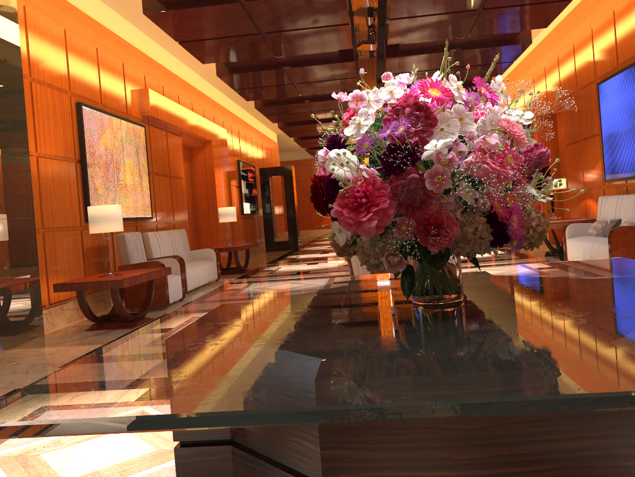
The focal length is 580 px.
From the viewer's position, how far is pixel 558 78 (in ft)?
33.4

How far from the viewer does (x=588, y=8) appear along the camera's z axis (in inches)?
339

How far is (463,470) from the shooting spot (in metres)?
0.94

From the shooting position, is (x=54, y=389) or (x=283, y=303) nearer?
(x=54, y=389)

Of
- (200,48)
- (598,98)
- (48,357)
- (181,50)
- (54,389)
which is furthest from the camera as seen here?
(181,50)

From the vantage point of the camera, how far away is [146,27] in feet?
30.1

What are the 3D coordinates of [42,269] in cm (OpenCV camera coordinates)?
(-286, 32, 608)

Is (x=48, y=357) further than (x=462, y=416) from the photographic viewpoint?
Yes

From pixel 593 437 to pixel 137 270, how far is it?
6.17m

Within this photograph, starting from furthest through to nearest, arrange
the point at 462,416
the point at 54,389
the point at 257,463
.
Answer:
the point at 257,463
the point at 54,389
the point at 462,416

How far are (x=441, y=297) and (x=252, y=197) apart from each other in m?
15.2

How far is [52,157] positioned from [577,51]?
25.9ft

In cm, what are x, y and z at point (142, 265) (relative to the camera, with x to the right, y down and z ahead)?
(-211, 32, 703)

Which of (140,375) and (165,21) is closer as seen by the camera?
(140,375)

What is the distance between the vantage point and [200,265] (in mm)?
8959

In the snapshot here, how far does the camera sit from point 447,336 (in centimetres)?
117

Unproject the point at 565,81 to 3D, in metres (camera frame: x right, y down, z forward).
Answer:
(4.26, -2.68, 9.83)

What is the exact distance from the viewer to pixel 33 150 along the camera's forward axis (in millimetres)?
6045

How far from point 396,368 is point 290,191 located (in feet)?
53.4

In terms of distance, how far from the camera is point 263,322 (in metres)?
1.49

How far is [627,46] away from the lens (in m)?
7.42

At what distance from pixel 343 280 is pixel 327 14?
5.13m

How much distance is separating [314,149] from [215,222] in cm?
882
